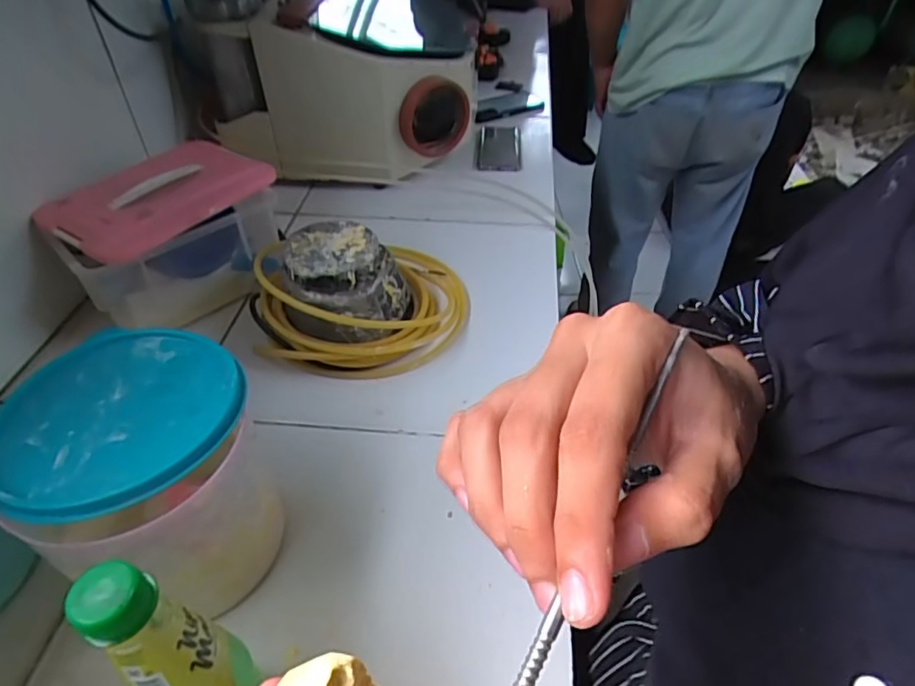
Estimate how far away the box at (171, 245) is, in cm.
69.9
